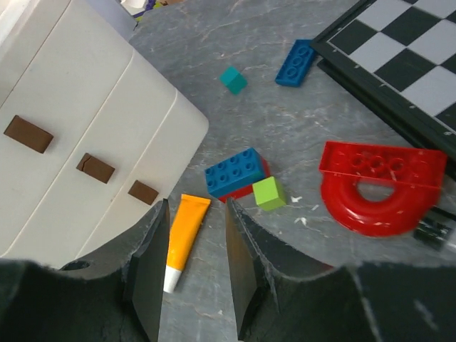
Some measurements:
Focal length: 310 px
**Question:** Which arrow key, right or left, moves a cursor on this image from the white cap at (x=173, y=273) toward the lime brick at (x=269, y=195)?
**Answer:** Right

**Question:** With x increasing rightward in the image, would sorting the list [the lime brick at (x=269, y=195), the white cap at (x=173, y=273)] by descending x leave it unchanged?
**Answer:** Yes

